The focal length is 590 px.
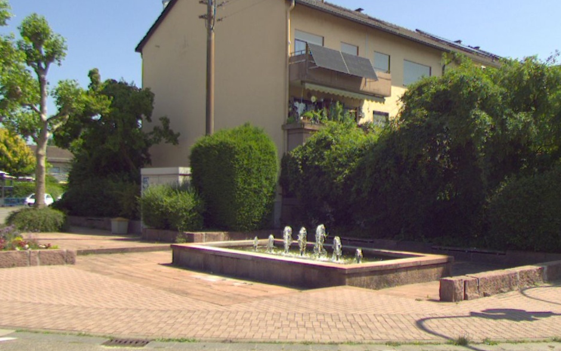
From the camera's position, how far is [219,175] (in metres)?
20.1

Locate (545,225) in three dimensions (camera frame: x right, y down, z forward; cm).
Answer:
(618, 113, 1369)

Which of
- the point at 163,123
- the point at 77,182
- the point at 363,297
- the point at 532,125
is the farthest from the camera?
the point at 77,182

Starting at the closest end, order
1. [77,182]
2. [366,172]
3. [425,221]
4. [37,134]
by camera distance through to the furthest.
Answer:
[425,221] < [366,172] < [37,134] < [77,182]

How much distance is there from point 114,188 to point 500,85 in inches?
671

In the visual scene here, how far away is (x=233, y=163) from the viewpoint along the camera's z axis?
63.8 feet

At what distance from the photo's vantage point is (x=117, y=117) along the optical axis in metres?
27.1

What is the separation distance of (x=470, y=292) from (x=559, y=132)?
793 centimetres

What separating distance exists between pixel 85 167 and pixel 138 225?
10123 mm

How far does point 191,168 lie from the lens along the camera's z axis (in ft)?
71.3

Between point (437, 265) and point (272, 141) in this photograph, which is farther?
point (272, 141)

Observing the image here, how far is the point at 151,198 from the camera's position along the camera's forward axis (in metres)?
20.4

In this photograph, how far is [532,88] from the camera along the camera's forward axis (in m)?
15.2

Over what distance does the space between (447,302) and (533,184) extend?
6245 mm

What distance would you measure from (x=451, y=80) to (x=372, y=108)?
12.8m

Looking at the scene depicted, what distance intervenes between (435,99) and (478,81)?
1.55 metres

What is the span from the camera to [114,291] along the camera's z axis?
31.3 feet

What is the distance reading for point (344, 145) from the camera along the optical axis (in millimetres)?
19323

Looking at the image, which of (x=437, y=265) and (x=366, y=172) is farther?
(x=366, y=172)

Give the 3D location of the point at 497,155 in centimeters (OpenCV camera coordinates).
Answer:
(616, -53, 1674)

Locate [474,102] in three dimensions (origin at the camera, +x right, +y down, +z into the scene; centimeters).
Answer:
(490, -177, 1499)

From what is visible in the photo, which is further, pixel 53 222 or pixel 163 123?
pixel 163 123

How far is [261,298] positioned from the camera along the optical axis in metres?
8.88
